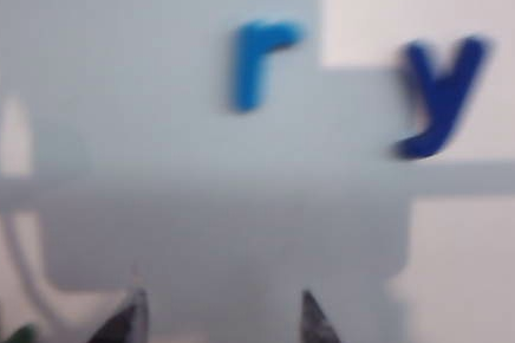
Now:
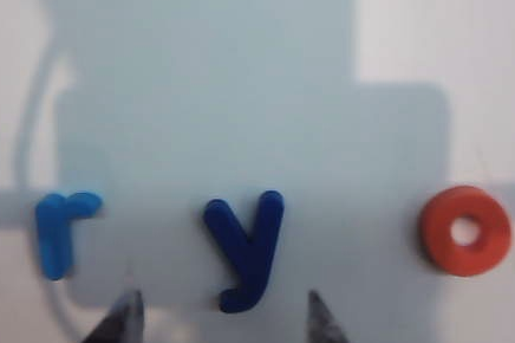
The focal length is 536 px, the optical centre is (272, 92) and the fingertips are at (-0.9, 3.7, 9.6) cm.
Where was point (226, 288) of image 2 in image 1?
[404, 137]
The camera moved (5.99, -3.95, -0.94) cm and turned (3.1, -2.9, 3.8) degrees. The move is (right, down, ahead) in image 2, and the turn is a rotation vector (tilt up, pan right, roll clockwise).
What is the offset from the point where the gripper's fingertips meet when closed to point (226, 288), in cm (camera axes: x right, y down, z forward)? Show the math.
In image 1: (404, 137)
Lens distortion: small
Corrected for the turn = (404, 137) rotated by (-3.1, 2.9, -3.8) degrees = (438, 157)
Shift in x = 438 - 226 = 212 px
Pixels from centre = 438 - 272 = 166 px
Depth = (focal length * move right - pixels from centre * move ahead) / shift = (536 * 5.99 - 166 * (-0.94)) / 212 = (3210.64 - (-156.04)) / 212 = 3366.68 / 212 = 15.9 cm
Right of the camera = (x - centre x) * depth / focal length = (226 - 272) * 15.9 / 536 = -1.4 cm
Down from the camera = (y - centre y) * depth / focal length = (288 - 92) * 15.9 / 536 = 5.8 cm
Offset = (right, down, depth) - fingertips = (-1.4, 5.8, 15.9) - (-0.9, 3.7, 9.6) = (-0.5, 2.1, 6.3) cm
Would closing now pinch that exact spot? no
